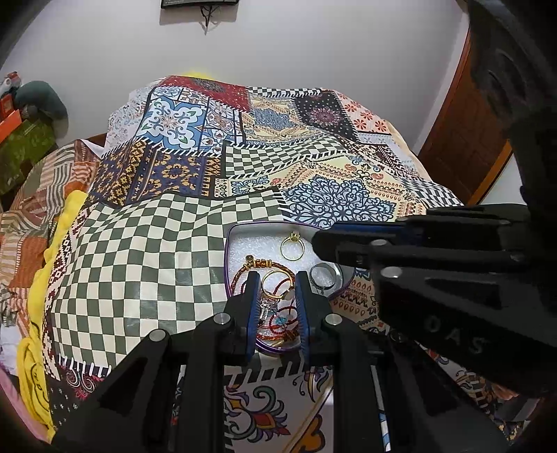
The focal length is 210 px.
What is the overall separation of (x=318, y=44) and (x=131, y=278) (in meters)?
1.44

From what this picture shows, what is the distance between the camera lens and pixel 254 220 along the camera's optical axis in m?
0.20

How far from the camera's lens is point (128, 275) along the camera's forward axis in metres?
0.14

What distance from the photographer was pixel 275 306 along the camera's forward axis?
0.465 ft

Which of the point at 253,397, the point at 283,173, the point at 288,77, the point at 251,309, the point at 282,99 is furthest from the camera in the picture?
the point at 288,77

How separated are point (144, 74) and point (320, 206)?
4.203 feet

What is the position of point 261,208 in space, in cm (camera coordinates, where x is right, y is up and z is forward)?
(-1.8, 1.6, 21.4)

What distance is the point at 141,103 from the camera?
0.32 m

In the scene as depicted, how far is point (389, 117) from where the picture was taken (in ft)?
4.93

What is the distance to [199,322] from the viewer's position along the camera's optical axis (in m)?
0.14

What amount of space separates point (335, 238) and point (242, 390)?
12.4 centimetres

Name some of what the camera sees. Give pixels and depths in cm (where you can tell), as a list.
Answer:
- pale stone [276,283]: 15.2 cm
- gold ring [291,246]
- purple-rimmed tin tray [228,260]: 15.7 cm
- patchwork bedspread [146,261]: 15.4 cm
- yellow cloth [34,314]
- silver ring [322,275]

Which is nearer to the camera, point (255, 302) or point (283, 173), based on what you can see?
point (255, 302)

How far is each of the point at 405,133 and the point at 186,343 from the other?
7.332 ft

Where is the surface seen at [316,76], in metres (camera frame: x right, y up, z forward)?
(0.242, 0.953, 1.132)

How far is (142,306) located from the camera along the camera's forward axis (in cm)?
13.1

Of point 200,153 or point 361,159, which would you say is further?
point 200,153

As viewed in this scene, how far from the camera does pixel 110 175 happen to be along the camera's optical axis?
257 mm
